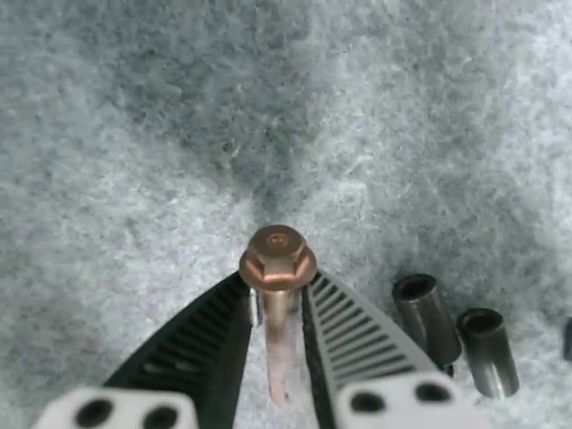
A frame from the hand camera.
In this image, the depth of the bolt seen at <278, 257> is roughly 10.6 cm.
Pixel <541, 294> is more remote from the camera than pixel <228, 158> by 3.1 cm.
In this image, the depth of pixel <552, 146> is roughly 16.2 cm.
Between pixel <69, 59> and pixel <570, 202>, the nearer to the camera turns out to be pixel <69, 59>.
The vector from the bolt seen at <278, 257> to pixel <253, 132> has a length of 5.7 cm.
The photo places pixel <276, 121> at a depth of 14.5 cm.
